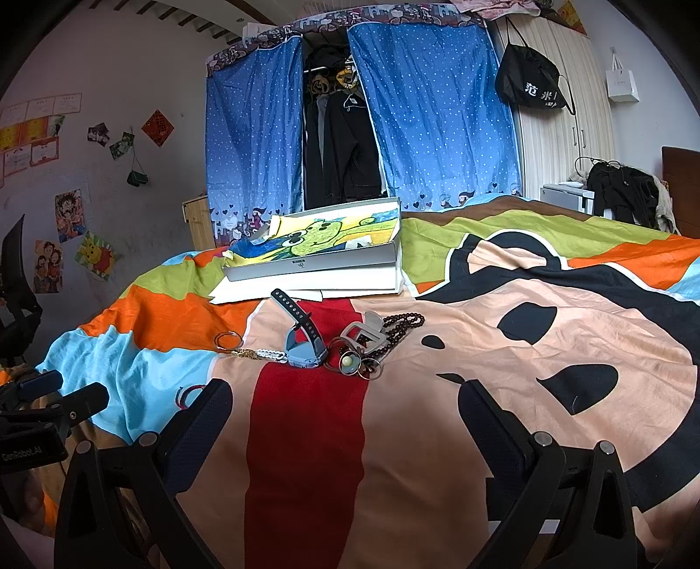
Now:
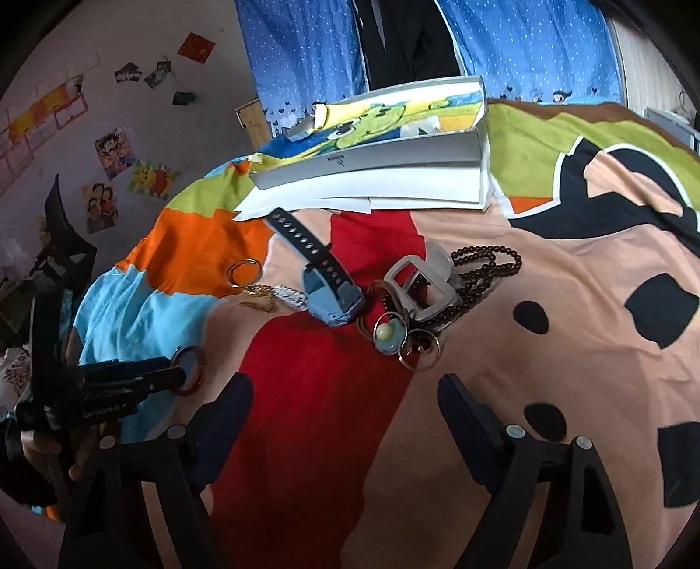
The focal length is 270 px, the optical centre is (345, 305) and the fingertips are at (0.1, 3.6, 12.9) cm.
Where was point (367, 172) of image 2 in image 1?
[319, 272]
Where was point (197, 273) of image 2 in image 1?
[189, 337]
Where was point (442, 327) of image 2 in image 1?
[380, 357]
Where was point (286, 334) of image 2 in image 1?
[283, 369]
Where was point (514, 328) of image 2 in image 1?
[424, 349]
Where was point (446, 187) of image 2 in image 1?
[373, 281]
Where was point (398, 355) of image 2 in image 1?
[358, 372]
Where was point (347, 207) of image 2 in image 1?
[304, 297]
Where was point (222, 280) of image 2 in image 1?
[211, 344]
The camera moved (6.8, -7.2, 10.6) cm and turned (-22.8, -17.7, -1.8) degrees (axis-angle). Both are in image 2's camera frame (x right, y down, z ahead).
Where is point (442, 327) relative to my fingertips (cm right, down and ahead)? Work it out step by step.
In image 1: (380, 357)
Lens distortion: small
Without the rotation = (380, 357) rotated by (22.8, 17.7, 1.8) degrees = (473, 250)
Parallax in y = 250 - 327 = -77 px
Pixels from centre = 250 - 305 = -55 px
Depth = (focal length × move down - pixels from centre × move ahead) / parallax = (270 × (-7.2) - (-55) × 10.6) / (-77) = (-1944 - (-583)) / (-77) = -1361 / (-77) = 17.7 cm
Right of the camera ≈ 6.7 cm
Down from the camera ≈ 1.5 cm
From the fingertips = (right, down, depth) - fingertips = (6.7, 1.5, 17.7) - (0.1, 3.6, 12.9) = (6.6, -2.1, 4.8) cm
Would the fingertips close on that exact spot? no
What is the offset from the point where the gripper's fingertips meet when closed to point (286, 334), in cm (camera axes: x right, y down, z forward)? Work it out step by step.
In image 1: (283, 369)
Lens distortion: small
Without the rotation = (283, 369) rotated by (22.8, 17.7, 1.8) degrees = (369, 258)
Parallax in x = 369 - 286 = 83 px
Pixels from centre = 369 - 345 = 24 px
Depth = (focal length × move right - pixels from centre × move ahead) / parallax = (270 × 6.8 - 24 × 10.6) / 83 = (1836 - 254.4) / 83 = 1581.6 / 83 = 19.1 cm
Right of the camera = (x - centre x) × depth / focal length = (286 - 345) × 19.1 / 270 = -4.2 cm
Down from the camera = (y - centre y) × depth / focal length = (334 - 305) × 19.1 / 270 = 2.1 cm
From the fingertips = (right, down, depth) - fingertips = (-4.2, 2.1, 19.1) - (0.1, 3.6, 12.9) = (-4.3, -1.5, 6.2) cm
Would the fingertips close on that exact spot? no
